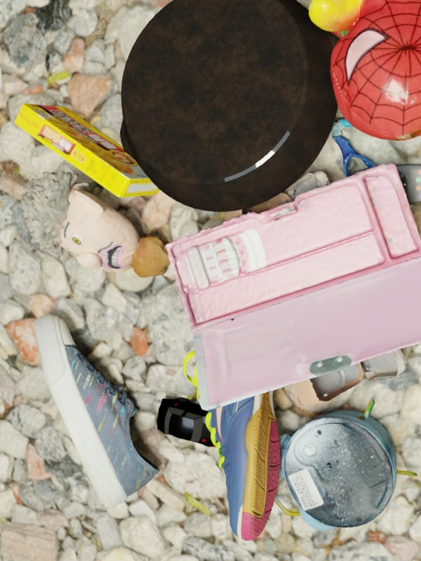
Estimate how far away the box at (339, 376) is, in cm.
71.4
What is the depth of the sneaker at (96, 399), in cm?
83.5
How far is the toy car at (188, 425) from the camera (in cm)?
80.8
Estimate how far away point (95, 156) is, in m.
0.767
